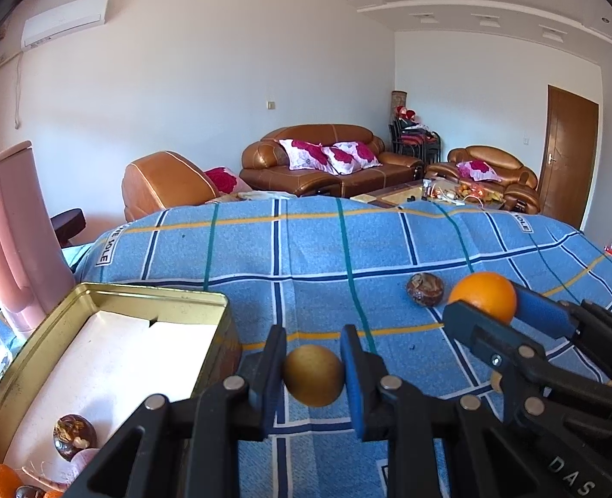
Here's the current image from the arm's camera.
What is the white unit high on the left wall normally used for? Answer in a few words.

Cooling or heating the room

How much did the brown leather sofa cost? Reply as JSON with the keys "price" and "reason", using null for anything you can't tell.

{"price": null, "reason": "The photo doesn't show what the sofa cost."}

Hey, which is nearer the camera, the orange at (483,296) or the gold tin at (157,293)?

The orange.

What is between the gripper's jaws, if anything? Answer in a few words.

A round, yellow-brown fruit

